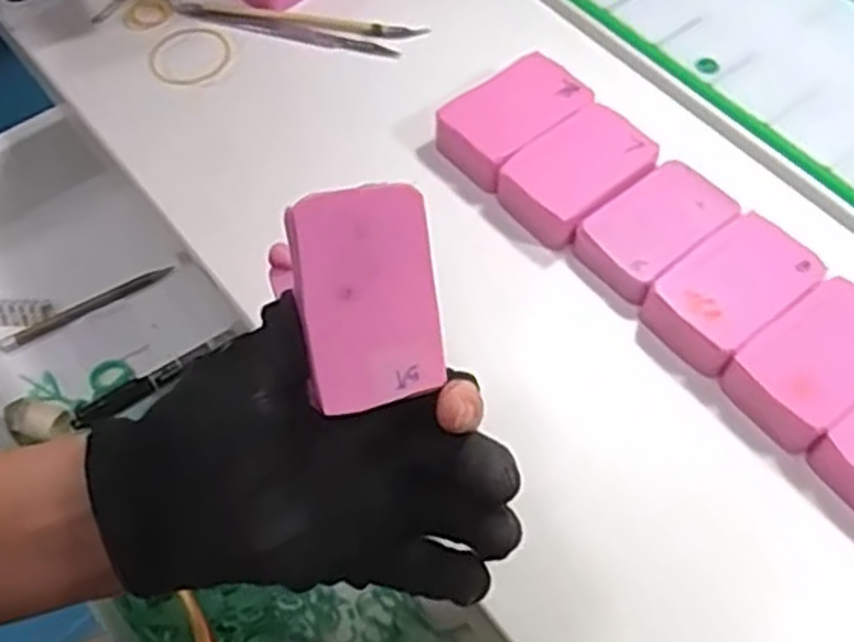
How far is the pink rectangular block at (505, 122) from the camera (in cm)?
43.3
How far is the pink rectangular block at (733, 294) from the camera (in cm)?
37.7
